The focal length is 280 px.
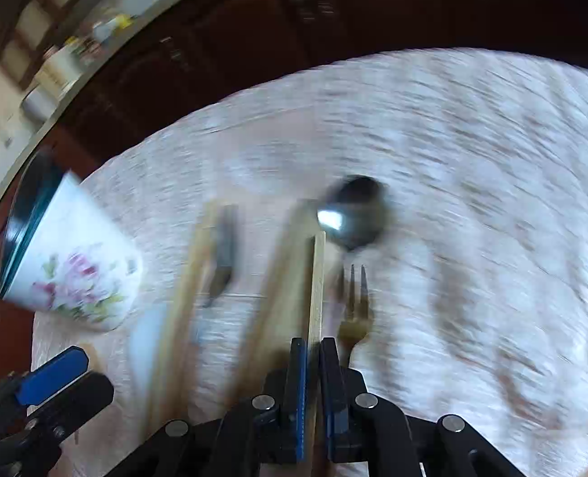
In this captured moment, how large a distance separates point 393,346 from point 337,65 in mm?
189

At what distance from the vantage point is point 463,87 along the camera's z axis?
0.137 meters

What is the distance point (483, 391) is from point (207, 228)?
0.656 feet

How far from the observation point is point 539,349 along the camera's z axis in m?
0.081

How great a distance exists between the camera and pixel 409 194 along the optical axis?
0.150 m

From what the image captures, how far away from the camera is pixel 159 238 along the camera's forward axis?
227 millimetres

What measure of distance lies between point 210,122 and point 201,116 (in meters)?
0.016

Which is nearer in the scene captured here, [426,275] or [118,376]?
[426,275]

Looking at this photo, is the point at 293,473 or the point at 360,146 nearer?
the point at 293,473

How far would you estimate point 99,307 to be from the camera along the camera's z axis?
189 millimetres

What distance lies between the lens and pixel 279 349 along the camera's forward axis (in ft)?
0.435

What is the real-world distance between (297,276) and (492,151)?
14.1 centimetres

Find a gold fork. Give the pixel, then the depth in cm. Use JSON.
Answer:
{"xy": [353, 312], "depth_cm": 13.1}

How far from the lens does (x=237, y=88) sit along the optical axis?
78.3 cm

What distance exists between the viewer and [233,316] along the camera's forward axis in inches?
6.29

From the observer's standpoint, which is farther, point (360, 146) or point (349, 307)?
point (360, 146)

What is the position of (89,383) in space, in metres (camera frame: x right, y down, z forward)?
(-0.107, 0.069, 0.100)

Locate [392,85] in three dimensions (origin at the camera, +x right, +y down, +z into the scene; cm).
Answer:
(6.3, -10.4, 15.7)
